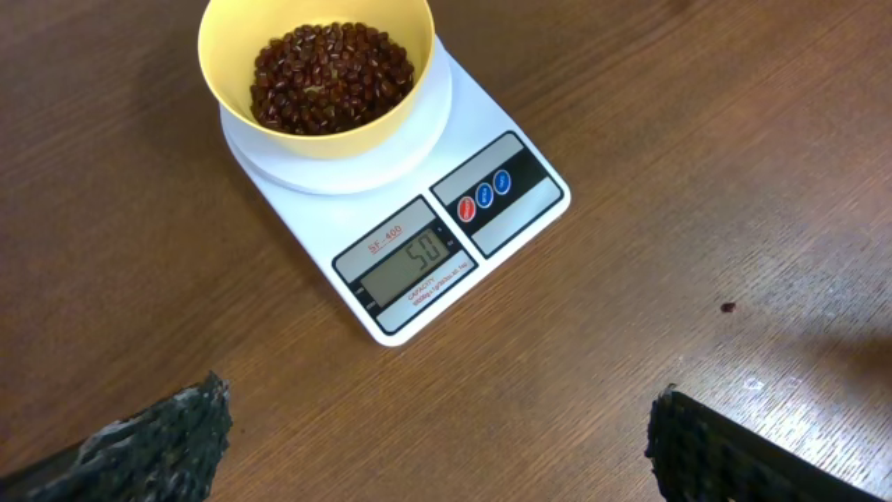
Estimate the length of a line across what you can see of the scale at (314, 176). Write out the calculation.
Actual span ≈ 15.1 cm
Edge pixels: (297, 238), (483, 90)
Span in pixels = sqrt((483 - 297)^2 + (238 - 90)^2) = 238 px
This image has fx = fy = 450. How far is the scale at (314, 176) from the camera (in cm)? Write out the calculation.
Distance from the camera = focal length * actual span / span in pixels = 450 * 15.1 / 238 = 28.6 cm
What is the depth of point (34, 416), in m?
0.251
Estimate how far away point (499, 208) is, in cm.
28.0
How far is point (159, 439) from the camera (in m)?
0.073
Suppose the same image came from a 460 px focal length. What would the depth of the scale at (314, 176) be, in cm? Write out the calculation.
Distance from the camera = focal length * actual span / span in pixels = 460 * 15.1 / 238 = 29.2 cm
